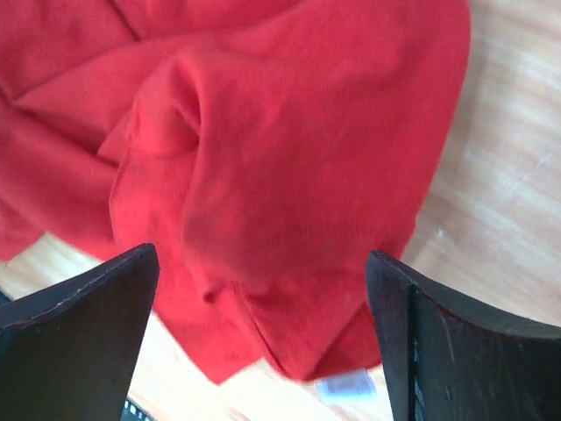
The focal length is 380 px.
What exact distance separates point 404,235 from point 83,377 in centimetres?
11.7

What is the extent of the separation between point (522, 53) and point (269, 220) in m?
0.132

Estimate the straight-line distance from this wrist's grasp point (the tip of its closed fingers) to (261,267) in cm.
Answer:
0.8

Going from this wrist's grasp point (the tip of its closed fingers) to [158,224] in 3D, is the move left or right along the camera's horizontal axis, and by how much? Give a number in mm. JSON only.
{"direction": "left", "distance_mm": 51}

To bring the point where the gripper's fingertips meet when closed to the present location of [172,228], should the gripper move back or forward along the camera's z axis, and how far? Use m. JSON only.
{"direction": "forward", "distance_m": 0.032}

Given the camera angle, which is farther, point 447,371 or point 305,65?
point 305,65

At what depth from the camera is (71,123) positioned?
0.229 m

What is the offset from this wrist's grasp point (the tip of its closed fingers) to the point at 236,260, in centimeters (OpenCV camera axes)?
(-1.0, 0.3, 0.5)

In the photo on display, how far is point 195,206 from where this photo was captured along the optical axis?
0.481ft

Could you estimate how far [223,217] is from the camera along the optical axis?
143 millimetres

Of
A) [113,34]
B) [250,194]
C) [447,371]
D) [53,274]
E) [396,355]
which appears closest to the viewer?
[447,371]

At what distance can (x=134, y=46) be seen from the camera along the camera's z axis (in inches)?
7.65

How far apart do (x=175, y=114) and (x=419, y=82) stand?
95mm

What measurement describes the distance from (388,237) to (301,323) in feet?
0.174

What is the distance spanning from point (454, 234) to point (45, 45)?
244 mm

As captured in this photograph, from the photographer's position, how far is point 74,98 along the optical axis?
0.707ft

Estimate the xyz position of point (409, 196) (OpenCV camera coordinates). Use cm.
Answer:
(5.0, -0.6, 14.7)

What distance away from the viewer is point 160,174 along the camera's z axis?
177 mm

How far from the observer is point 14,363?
6.9 centimetres

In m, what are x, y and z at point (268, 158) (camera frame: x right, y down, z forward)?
(-0.004, -0.019, 0.135)

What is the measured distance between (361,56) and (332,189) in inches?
2.01

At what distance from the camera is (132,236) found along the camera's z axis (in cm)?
18.8

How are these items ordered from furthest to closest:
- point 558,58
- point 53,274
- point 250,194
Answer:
1. point 53,274
2. point 558,58
3. point 250,194

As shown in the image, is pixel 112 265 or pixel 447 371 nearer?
pixel 447 371

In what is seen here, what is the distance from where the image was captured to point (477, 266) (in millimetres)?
190

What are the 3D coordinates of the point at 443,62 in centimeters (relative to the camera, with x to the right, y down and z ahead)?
(6.2, -5.7, 14.4)
